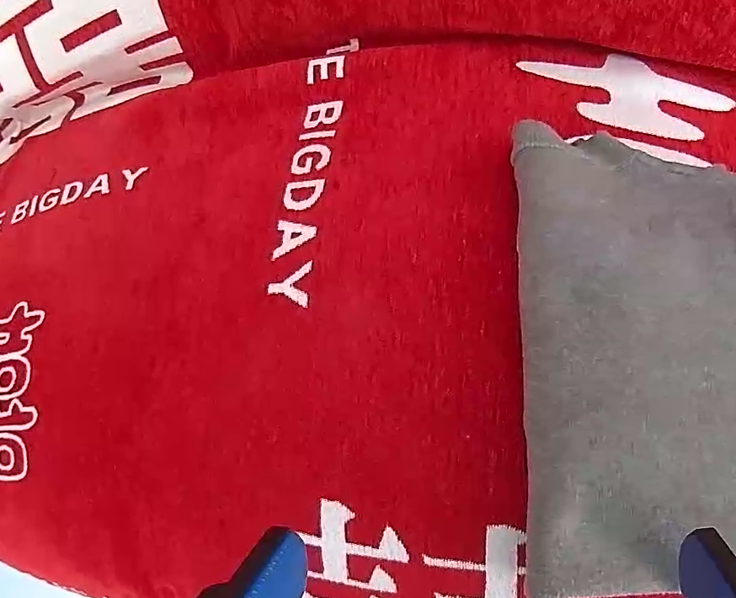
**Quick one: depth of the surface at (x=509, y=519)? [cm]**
27.6 centimetres.

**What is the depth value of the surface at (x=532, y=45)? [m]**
0.406 metres.

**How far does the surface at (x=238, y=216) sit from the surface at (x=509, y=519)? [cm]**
30.2 centimetres.

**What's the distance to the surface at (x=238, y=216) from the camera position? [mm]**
409 millimetres.

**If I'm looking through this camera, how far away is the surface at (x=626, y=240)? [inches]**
10.6 inches.

